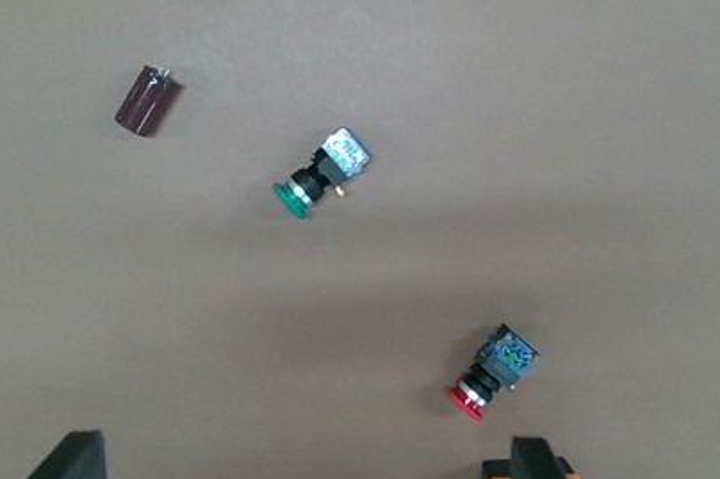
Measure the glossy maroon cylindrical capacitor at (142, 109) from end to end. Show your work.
Actual size ≈ 5.5 cm
Endpoints: (130, 131), (166, 71)
Apparent size = √((166 - 130)² + (131 - 71)²) = 70 px
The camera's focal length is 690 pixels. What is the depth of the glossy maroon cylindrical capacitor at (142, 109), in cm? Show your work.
Depth = focal length × actual size / apparent size = 690 × 5.5 / 70 = 54.2 cm
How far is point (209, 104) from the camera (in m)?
0.568
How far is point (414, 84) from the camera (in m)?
0.570
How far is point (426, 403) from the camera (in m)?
0.603
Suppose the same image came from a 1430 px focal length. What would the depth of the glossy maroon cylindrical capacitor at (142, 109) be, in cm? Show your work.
Depth = focal length × actual size / apparent size = 1430 × 5.5 / 70 = 112.4 cm
